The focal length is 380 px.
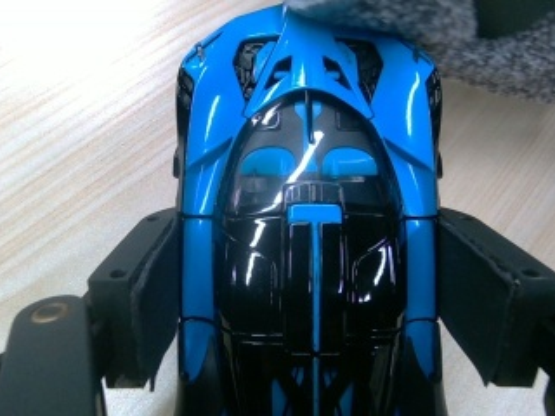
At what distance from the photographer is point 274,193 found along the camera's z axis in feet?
0.261

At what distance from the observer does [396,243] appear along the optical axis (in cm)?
7.9

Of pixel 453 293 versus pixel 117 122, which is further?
pixel 117 122

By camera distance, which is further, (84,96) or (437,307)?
(84,96)

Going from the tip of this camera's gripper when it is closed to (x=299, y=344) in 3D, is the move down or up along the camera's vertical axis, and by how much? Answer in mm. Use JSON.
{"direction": "down", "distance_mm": 18}

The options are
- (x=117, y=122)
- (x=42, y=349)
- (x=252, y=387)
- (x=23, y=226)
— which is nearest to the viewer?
(x=42, y=349)

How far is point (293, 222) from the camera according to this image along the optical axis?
0.074 metres

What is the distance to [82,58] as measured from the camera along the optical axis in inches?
6.46

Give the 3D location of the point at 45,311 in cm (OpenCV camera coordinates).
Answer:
(-3.8, 1.7, 6.0)

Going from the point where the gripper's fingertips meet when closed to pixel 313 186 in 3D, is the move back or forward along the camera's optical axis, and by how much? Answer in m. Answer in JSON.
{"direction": "back", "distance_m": 0.035}

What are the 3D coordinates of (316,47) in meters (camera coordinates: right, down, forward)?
(0.009, -0.038, 0.089)

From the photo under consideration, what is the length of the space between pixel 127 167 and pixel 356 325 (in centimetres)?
10.9

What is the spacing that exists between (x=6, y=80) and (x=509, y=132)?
0.725 feet

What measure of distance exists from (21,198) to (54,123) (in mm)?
34

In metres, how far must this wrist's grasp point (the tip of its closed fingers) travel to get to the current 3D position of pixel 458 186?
0.083

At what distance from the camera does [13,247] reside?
0.127 m

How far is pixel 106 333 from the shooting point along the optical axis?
2.43 inches

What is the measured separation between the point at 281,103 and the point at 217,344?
5.4 cm

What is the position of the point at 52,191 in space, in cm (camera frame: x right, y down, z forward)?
(-8.3, -0.6, 13.7)

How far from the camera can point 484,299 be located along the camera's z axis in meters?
0.068

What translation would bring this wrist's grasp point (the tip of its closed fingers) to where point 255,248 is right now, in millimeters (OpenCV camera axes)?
(-11, 1, -38)

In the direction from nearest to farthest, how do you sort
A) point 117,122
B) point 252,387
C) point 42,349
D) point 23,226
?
point 42,349
point 252,387
point 23,226
point 117,122

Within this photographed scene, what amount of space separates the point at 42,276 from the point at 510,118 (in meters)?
0.205

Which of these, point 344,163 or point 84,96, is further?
point 84,96

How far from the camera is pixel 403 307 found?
0.078 m

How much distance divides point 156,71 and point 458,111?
138mm

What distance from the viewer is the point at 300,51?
0.089 metres
